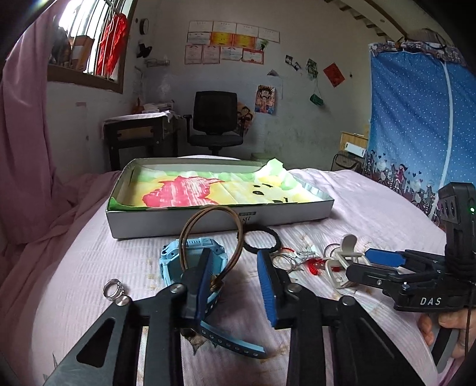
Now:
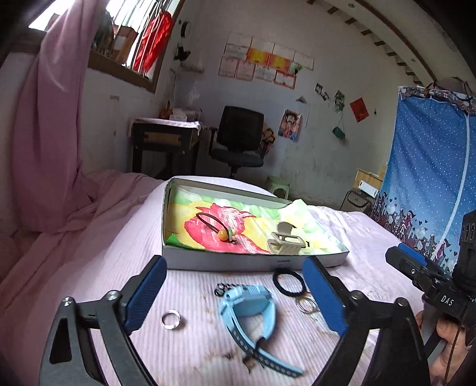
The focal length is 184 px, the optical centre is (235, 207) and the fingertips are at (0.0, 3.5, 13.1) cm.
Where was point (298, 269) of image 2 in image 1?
[271, 225]
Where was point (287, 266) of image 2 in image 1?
[256, 221]
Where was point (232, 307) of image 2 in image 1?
[166, 264]
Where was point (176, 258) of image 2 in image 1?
[121, 223]
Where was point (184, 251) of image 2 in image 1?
[127, 214]
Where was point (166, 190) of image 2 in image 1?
[126, 170]
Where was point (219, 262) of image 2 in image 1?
[167, 222]
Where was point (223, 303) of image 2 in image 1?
[160, 260]
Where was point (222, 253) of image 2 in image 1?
[166, 210]
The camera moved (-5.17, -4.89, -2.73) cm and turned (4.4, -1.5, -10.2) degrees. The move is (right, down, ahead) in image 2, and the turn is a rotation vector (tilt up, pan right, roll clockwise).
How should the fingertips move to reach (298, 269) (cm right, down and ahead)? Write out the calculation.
In image 1: (271, 225)
Lens distortion: too large to triangulate
Depth ≈ 27.4 cm
Right of the camera ≈ 10.3 cm
Down from the camera ≈ 10.2 cm
Offset = (right, down, depth) − fingertips = (10.3, 10.2, 27.4) − (0.0, 3.5, 13.1) = (10.3, 6.7, 14.3) cm
Between the fingers? no
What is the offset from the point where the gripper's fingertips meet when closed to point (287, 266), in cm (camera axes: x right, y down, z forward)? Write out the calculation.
In image 1: (256, 221)
Lens distortion: too large to triangulate
Depth ≈ 25.8 cm
Right of the camera ≈ 7.8 cm
Down from the camera ≈ 9.0 cm
Offset = (right, down, depth) − fingertips = (7.8, 9.0, 25.8) − (0.0, 3.5, 13.1) = (7.8, 5.5, 12.7) cm
Between the fingers? no
